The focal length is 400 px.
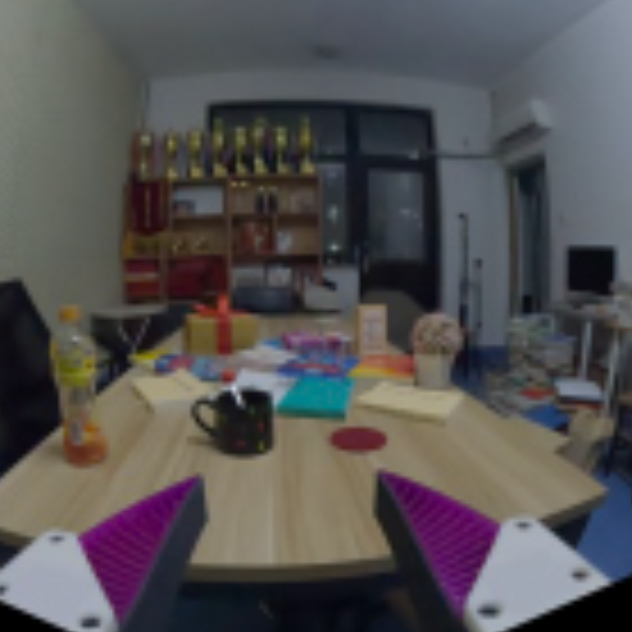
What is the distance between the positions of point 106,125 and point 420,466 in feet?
10.916

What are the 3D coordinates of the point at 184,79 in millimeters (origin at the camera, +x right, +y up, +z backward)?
(-1294, 2432, -3380)

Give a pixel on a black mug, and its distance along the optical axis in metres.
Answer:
[234, 416], 0.541 metres

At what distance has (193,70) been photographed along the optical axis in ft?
10.762

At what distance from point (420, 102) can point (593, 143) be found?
2.033 metres

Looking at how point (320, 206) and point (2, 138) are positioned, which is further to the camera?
point (320, 206)

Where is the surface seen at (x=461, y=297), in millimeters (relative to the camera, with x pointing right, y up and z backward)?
(1546, 198, -4031)

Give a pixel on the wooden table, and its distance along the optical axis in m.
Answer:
(279, 511), 0.407 m

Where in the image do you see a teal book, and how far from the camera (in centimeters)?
[316,397], 76.0 centimeters

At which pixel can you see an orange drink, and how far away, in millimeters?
(84, 384), 449 millimeters

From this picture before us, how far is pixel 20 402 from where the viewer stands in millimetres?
1223

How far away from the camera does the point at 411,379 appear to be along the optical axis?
88.9 centimetres

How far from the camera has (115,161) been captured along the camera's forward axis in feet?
9.621

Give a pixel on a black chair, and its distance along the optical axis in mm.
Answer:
(6,356), 1231 mm

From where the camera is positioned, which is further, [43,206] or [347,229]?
[347,229]

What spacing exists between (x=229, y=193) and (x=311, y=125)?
115.8 cm

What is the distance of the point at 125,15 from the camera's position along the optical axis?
2.093 metres

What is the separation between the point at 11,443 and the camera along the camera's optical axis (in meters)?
1.555

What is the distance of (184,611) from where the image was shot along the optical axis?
0.967m

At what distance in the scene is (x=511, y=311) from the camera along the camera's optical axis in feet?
13.555

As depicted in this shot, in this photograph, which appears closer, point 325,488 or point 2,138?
point 325,488

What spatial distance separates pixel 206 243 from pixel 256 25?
200.5cm
